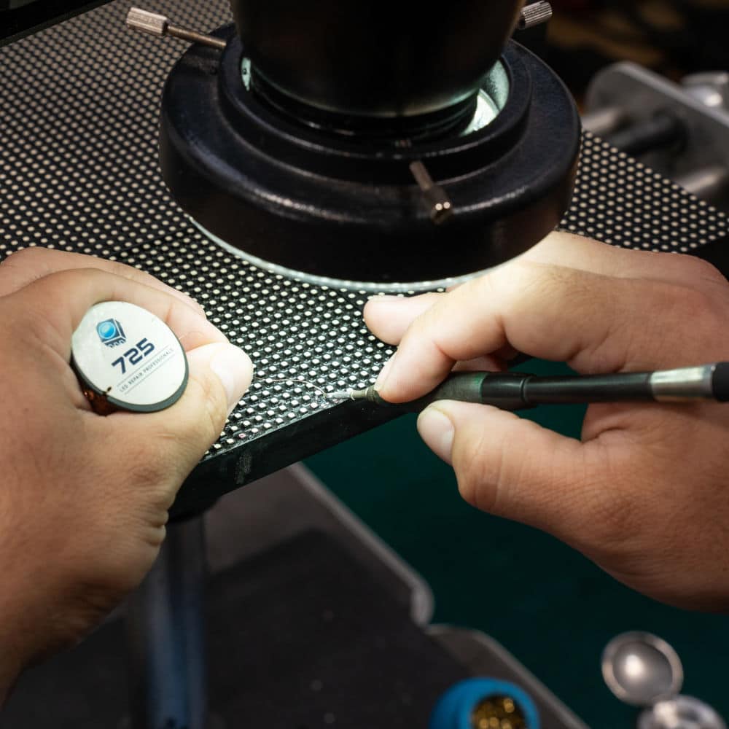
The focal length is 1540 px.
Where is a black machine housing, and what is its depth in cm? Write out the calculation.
Location: (364, 174)
Edges: (163, 162), (571, 189)
Size in the image = sqrt((571 - 163)^2 + (189 - 162)^2) = 409 px
Real size: about 9.1 cm
Depth = focal length * real size / size in the image = 1540 * 9.1 / 409 = 34.3 cm
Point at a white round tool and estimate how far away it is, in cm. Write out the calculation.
Location: (127, 359)
Edges: (81, 320), (176, 400)
Size in the image = sqrt((176 - 81)^2 + (400 - 320)^2) = 124 px
Real size: about 3.2 cm
Depth = focal length * real size / size in the image = 1540 * 3.2 / 124 = 39.7 cm
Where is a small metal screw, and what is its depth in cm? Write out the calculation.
Location: (167, 28)
Edges: (127, 15), (224, 46)
Size in the image = sqrt((224 - 127)^2 + (46 - 15)^2) = 102 px
Real size: about 2.5 cm
Depth = focal length * real size / size in the image = 1540 * 2.5 / 102 = 37.7 cm
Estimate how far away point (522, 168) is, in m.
0.344
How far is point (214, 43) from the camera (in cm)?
36.8
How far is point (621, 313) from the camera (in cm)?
41.0
